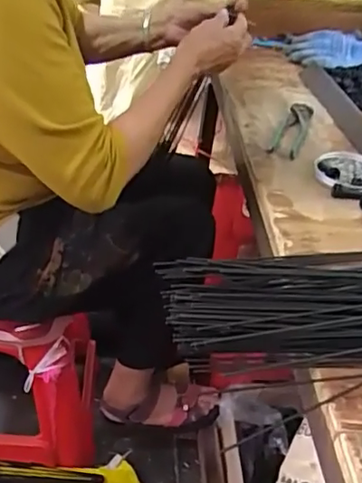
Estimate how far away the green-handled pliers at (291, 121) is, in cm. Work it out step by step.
Edge pixels: (297, 102), (272, 154)
Physical span across the view ~ 8.6 cm
Span in pixels = sqrt((297 - 272)**2 + (154 - 102)**2) = 58 px
Focal length ~ 560 px
Depth = focal length * physical span / span in pixels = 560 * 8.6 / 58 = 83.0 cm
